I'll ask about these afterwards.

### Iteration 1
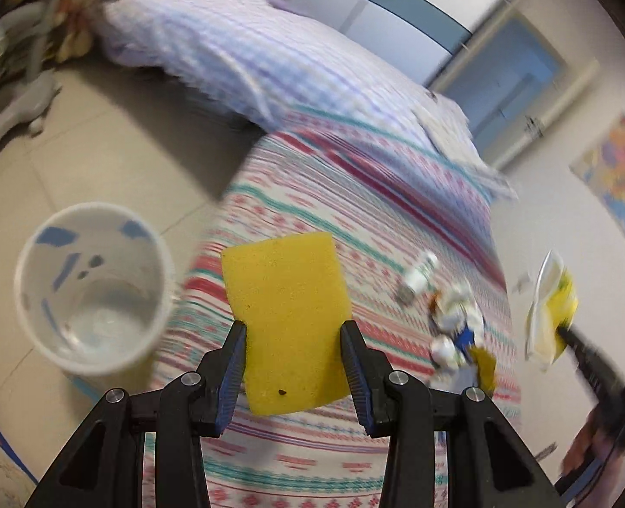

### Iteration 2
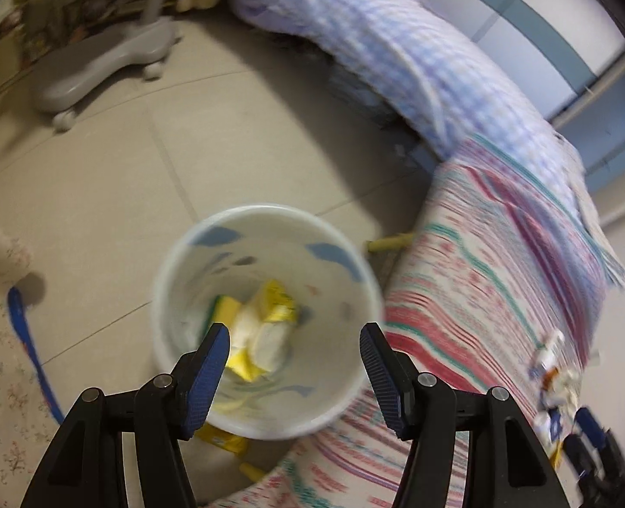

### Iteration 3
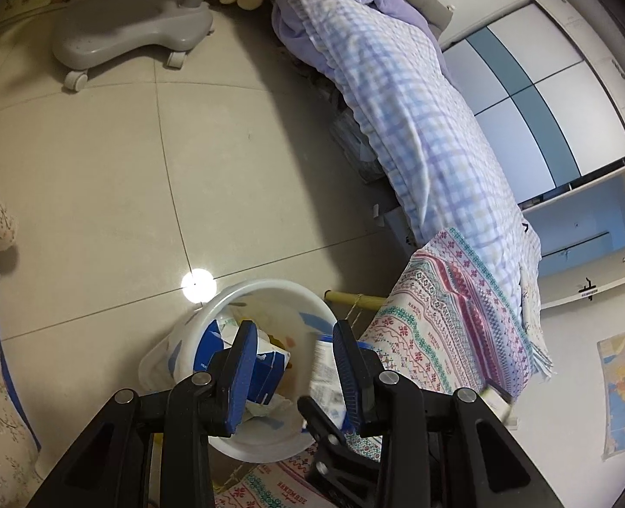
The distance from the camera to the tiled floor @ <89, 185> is 0.389 metres.
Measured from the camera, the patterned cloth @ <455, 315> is 0.464 metres away.
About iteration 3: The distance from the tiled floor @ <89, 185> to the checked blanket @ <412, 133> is 0.722 metres.
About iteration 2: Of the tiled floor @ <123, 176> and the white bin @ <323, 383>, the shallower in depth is the white bin.
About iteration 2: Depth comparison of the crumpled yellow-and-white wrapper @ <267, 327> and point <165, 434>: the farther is the crumpled yellow-and-white wrapper @ <267, 327>.
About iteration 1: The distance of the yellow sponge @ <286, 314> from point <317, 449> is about 0.177 metres.
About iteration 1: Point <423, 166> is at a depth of 0.437 metres.
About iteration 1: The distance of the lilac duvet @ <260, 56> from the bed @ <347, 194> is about 0.395 metres.
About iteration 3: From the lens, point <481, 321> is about 0.460 metres away.
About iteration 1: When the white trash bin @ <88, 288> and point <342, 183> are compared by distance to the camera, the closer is the white trash bin @ <88, 288>.
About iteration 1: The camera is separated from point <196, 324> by 0.218 metres.
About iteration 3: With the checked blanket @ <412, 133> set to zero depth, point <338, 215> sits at 0.273 metres.
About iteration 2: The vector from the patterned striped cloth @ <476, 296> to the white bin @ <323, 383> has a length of 0.195 metres.
